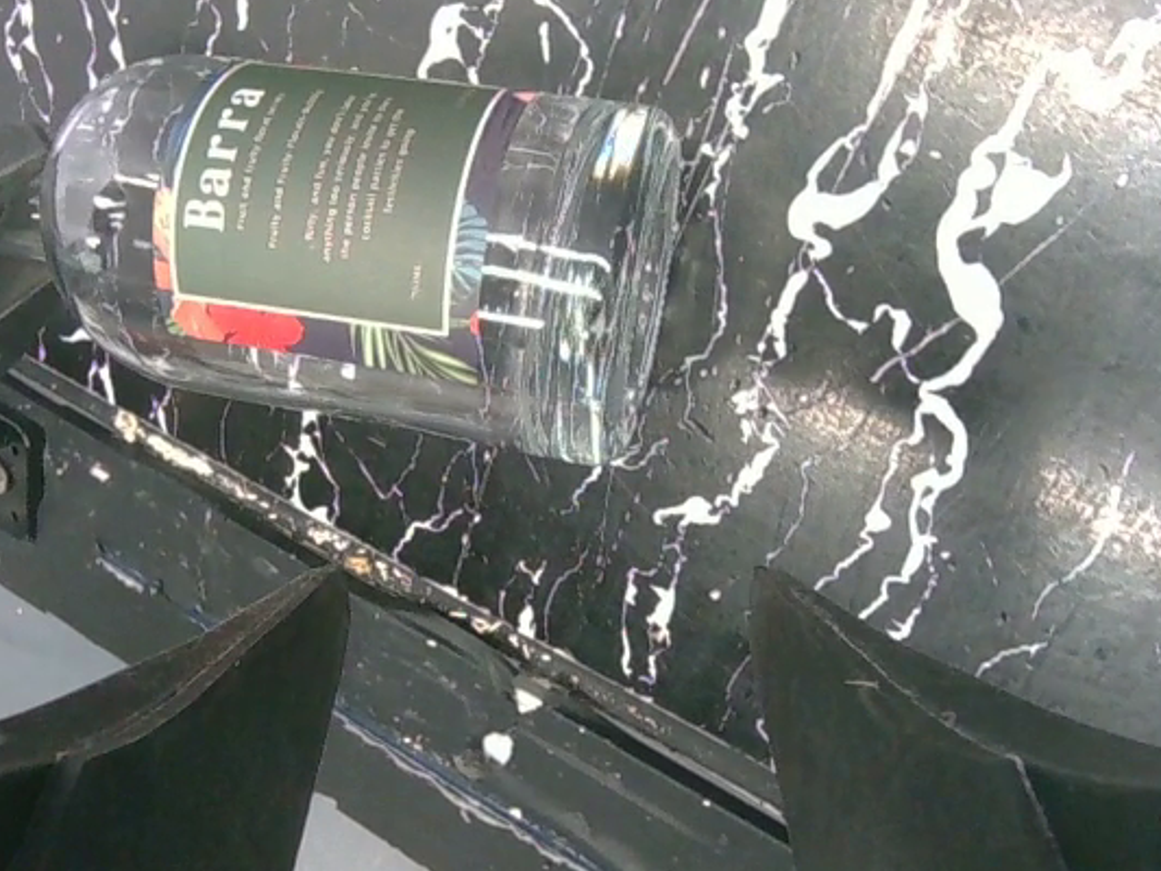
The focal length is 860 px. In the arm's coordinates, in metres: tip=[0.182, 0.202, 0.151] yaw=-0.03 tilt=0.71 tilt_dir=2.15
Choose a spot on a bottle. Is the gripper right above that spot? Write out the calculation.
Bottle: at (434, 258)
Spot straight below the gripper: (746, 420)
Gap right in the image ≈ -0.047 m
Gap up in the image ≈ 0.053 m
Image right, in the arm's axes = (cos(yaw), sin(yaw)) = (cos(-0.03), sin(-0.03)) = (1.000, -0.030)
Image up, in the arm's axes = (-sin(yaw), cos(yaw)) = (0.030, 1.000)
Move = gap right × image right + gap up × image up = -0.047 × (1.000, -0.030) + 0.053 × (0.030, 1.000) = (-0.045, 0.054) m
New position = tip + move = (0.182, 0.202) + (-0.045, 0.054) = (0.137, 0.256) m
Distance to move = √((-0.045)² + 0.054²) = 0.070 m
Lined up (within 0.02 m)? 0.070 ≥ 0.02, so no
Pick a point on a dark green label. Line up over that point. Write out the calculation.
Dark green label: at (319, 183)
Spot straight below the gripper: (746, 420)
Gap right in the image ≈ -0.074 m
Gap up in the image ≈ 0.069 m
Image right, in the arm's axes = (cos(yaw), sin(yaw)) = (cos(-0.03), sin(-0.03)) = (1.000, -0.030)
Image up, in the arm's axes = (-sin(yaw), cos(yaw)) = (0.030, 1.000)
Move = gap right × image right + gap up × image up = -0.074 × (1.000, -0.030) + 0.069 × (0.030, 1.000) = (-0.072, 0.071) m
New position = tip + move = (0.182, 0.202) + (-0.072, 0.071) = (0.110, 0.273) m
Distance to move = √((-0.072)² + 0.071²) = 0.101 m
Lined up to begin with (within 0.02 m)? 0.101 ≥ 0.02, so no
